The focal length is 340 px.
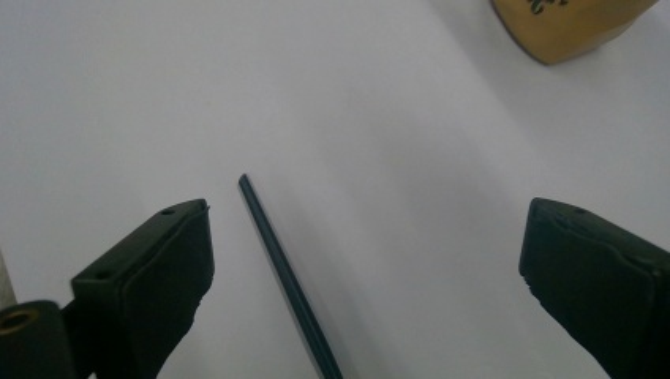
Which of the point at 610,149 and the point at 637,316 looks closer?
the point at 637,316

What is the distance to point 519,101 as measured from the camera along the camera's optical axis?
7.98 inches

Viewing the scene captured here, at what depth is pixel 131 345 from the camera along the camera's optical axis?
0.198 feet

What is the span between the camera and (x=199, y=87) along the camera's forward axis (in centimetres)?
19.2

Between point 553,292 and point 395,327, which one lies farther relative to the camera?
point 395,327

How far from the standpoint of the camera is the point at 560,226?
77mm

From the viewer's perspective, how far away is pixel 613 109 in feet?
0.673

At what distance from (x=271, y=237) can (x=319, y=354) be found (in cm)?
6.0

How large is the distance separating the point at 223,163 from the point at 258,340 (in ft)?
0.295

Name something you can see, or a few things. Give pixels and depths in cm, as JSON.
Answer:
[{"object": "thin dark stick", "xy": [286, 277], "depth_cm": 16.7}]

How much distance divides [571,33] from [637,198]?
0.099 metres

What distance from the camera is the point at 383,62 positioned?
0.204 metres

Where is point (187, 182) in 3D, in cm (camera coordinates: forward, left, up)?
(17.7, 7.6, 0.4)

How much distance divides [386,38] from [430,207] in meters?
0.107

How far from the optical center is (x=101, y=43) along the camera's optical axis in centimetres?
19.5

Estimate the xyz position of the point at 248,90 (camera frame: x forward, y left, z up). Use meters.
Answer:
(0.194, 0.048, 0.056)

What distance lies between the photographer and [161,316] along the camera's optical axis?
0.069 meters
